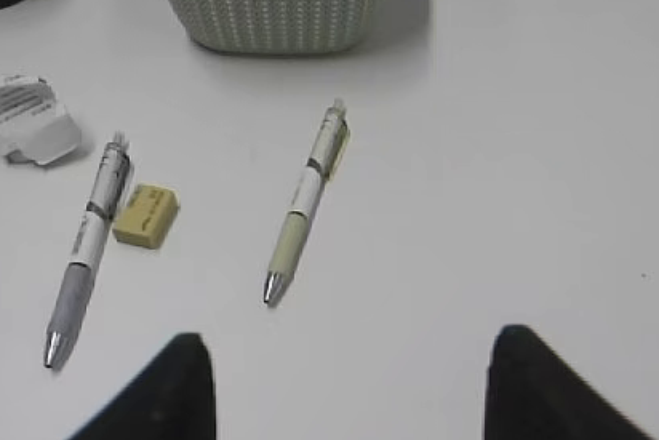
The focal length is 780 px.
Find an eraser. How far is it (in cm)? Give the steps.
Pixel: (144, 221)
Edges: (133, 244), (160, 188)
Apparent size = √((160 − 133)² + (244 − 188)²) = 62 px
Real size ≈ 3.3 cm
Distance = focal length × real size ÷ apparent size = 780 × 3.3 ÷ 62 = 41.5 cm
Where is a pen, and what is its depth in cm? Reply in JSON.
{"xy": [112, 173], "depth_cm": 42.3}
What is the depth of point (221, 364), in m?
0.367
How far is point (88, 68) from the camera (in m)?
0.484
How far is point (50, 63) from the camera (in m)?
0.485
